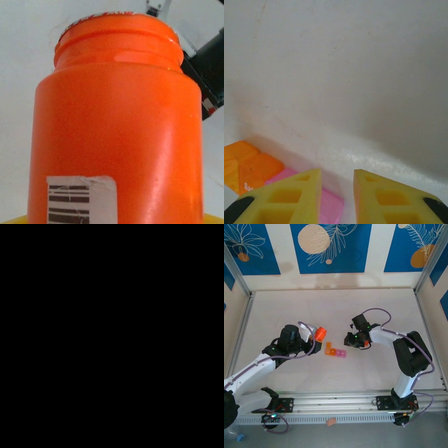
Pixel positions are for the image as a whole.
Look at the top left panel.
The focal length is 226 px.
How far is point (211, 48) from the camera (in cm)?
20.7
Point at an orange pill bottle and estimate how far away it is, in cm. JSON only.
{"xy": [114, 154], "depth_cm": 5.4}
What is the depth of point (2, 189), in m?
0.234
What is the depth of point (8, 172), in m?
0.243
